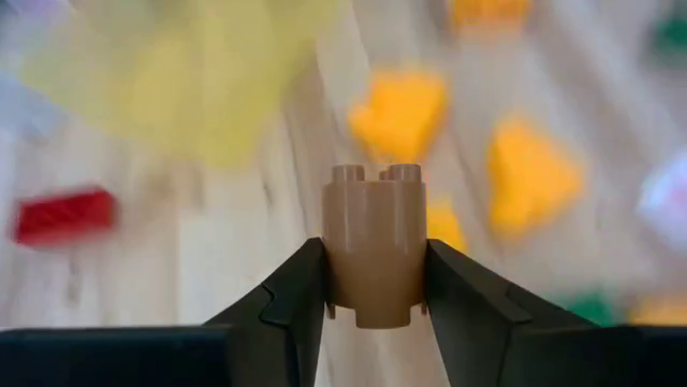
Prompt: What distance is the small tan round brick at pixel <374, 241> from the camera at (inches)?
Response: About 3.6 inches.

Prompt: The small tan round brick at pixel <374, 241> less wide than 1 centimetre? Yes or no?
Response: no

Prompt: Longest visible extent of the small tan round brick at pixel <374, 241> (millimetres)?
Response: That's around 40 millimetres.

